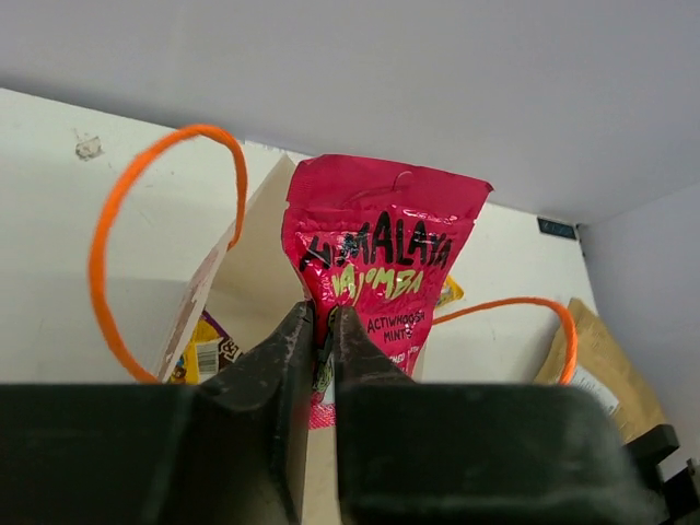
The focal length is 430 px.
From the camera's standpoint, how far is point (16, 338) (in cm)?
37.4

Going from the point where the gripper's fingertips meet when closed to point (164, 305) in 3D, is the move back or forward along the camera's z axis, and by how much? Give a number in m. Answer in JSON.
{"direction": "forward", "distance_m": 0.291}

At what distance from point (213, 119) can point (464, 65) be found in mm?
297

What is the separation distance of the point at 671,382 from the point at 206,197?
0.796m

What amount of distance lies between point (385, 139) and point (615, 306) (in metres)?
0.574

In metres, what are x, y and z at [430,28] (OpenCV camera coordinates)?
(0.086, -0.230, 0.412)

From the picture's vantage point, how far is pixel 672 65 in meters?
0.468

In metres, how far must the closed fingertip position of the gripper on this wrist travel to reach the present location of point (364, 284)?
0.017

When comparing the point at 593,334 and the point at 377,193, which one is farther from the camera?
the point at 593,334

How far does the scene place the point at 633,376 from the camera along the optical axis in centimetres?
64.8

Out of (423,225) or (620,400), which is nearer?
(423,225)

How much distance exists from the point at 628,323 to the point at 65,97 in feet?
3.077

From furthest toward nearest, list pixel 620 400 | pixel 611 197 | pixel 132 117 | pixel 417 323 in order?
1. pixel 611 197
2. pixel 620 400
3. pixel 132 117
4. pixel 417 323

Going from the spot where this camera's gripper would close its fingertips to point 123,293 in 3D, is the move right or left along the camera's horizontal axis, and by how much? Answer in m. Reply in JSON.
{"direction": "left", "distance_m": 0.213}

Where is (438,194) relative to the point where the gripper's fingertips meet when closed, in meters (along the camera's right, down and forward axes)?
(0.041, -0.044, 0.011)

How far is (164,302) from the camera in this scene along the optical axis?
0.442 m

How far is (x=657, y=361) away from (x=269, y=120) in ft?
2.474

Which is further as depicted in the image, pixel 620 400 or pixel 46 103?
pixel 620 400

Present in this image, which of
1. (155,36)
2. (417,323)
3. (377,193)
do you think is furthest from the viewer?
(155,36)

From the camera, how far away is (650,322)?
754 millimetres

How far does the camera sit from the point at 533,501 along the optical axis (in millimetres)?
29

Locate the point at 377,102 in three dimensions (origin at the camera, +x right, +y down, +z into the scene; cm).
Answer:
(4.3, -19.4, 50.6)

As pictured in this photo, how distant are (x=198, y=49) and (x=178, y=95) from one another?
7.5 cm

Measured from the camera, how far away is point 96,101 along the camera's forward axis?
475 mm

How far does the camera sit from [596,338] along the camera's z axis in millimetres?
658

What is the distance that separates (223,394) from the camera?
7.3 centimetres

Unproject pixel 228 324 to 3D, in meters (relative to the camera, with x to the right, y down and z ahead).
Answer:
(-0.120, 0.061, 0.453)
